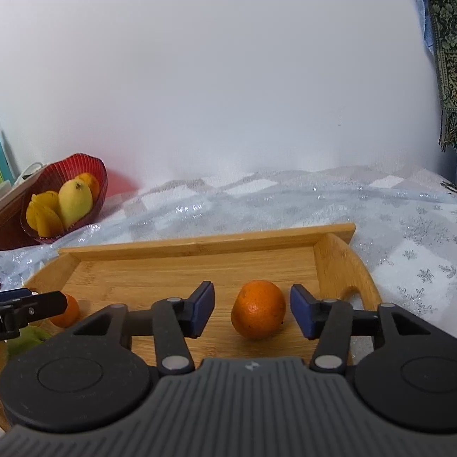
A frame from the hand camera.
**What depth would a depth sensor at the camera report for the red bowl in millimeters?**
473 mm

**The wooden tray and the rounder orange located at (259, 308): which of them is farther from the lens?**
the wooden tray

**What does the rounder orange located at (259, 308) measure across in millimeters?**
35 mm

